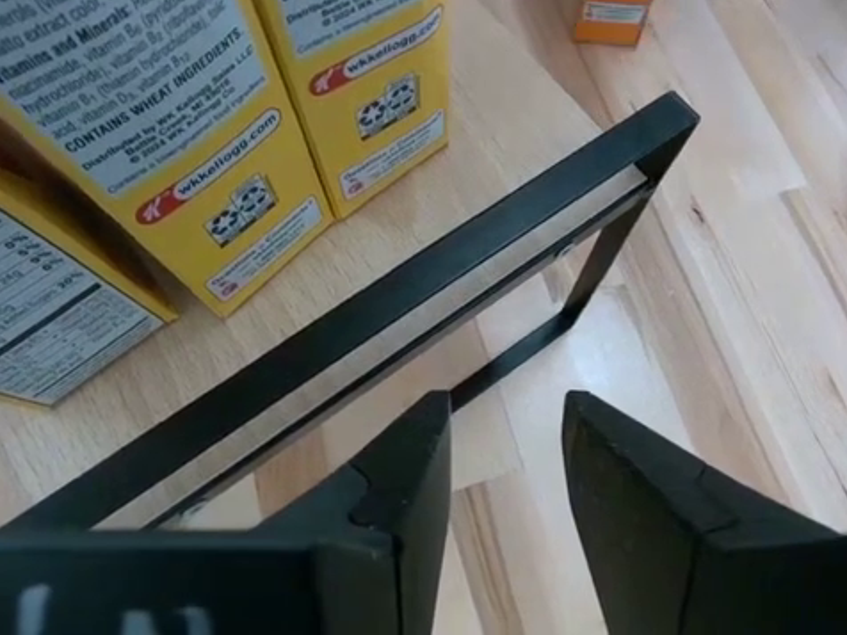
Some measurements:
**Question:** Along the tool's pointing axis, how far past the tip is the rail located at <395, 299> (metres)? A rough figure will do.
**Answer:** Roughly 0.03 metres.

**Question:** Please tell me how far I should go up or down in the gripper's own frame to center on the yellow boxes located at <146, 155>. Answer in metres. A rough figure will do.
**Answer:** The gripper should go 0.05 metres up.

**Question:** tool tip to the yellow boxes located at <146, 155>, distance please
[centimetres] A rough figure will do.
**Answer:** About 8 centimetres straight-line.

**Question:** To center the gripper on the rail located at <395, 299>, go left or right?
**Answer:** Going by the photo, left.

